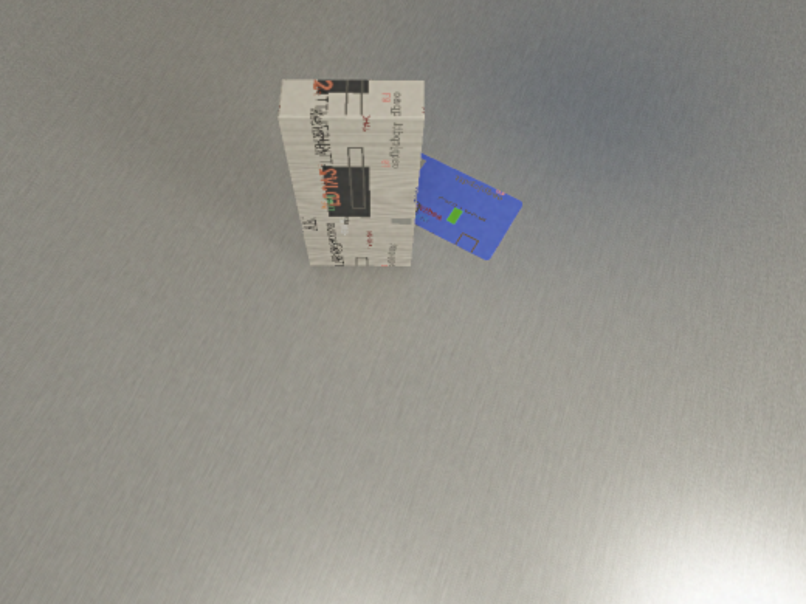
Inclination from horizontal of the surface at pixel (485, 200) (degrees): 0
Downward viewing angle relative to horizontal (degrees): 65
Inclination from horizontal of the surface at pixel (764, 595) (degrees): 0
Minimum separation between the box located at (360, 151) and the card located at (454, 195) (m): 0.010
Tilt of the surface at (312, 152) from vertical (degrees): 0
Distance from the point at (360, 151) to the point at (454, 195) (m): 0.145
